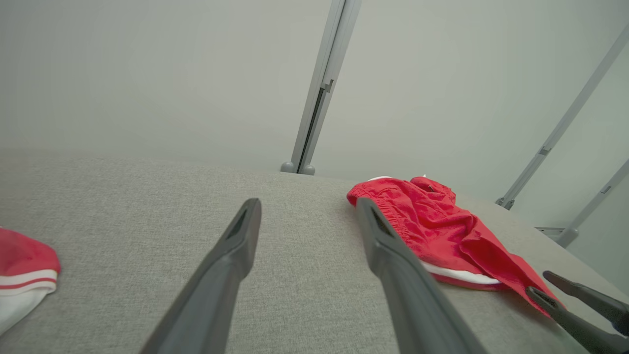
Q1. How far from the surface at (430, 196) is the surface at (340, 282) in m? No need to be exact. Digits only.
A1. 0.23

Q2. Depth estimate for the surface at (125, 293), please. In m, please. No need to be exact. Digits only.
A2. 0.17

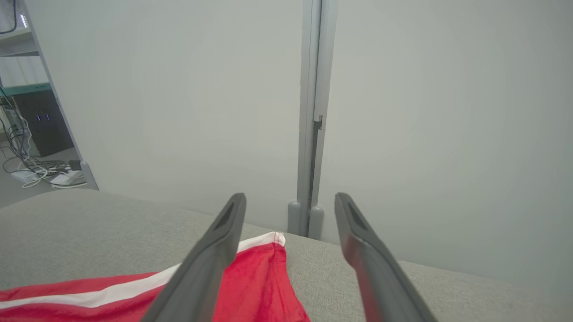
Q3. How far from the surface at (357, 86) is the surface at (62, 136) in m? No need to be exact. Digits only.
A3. 2.07

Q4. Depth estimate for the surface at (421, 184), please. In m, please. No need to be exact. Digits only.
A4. 0.53

